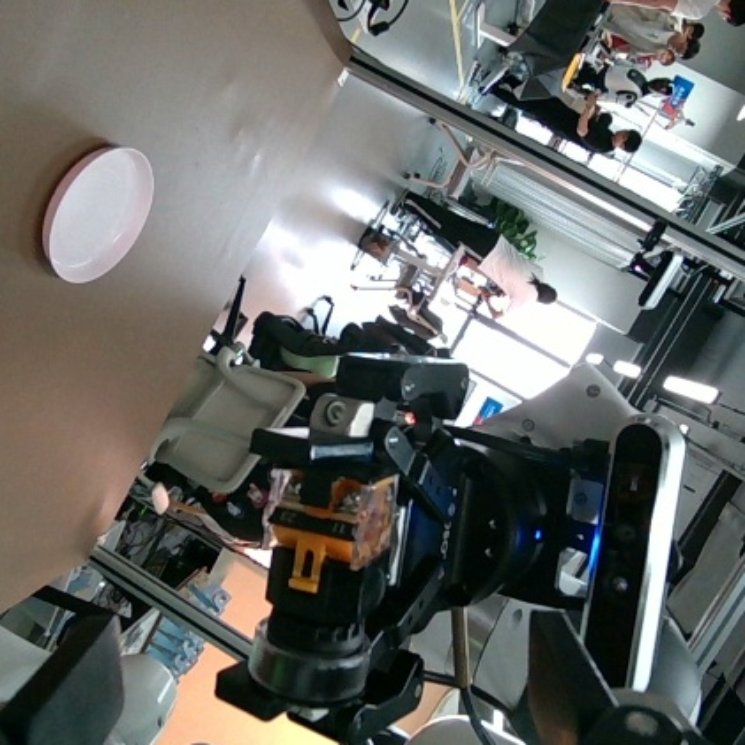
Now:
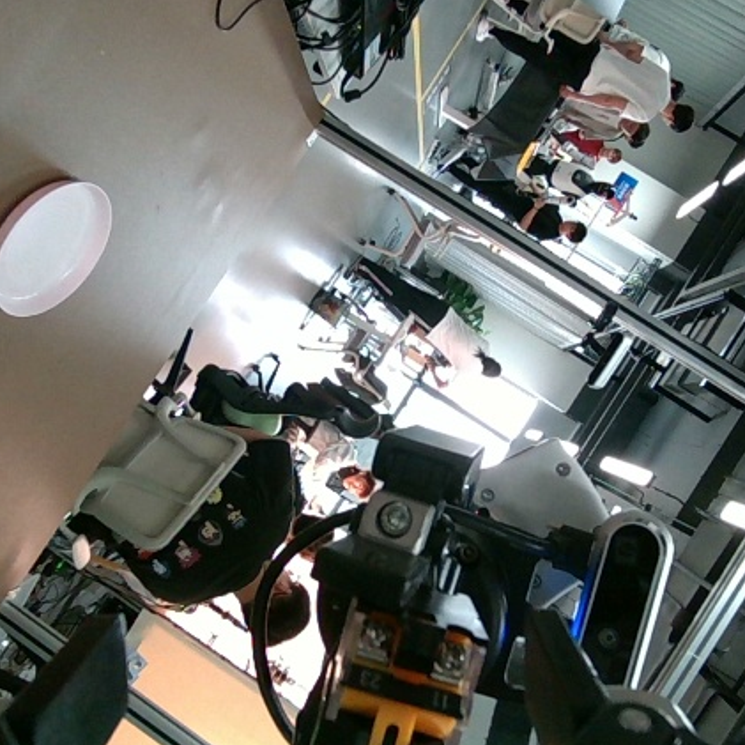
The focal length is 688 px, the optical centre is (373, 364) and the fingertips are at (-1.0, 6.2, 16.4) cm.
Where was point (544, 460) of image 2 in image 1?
[575, 384]
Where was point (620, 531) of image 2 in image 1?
[624, 432]
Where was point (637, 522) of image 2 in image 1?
[640, 422]
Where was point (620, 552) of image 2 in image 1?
[627, 453]
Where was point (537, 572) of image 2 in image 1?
[575, 488]
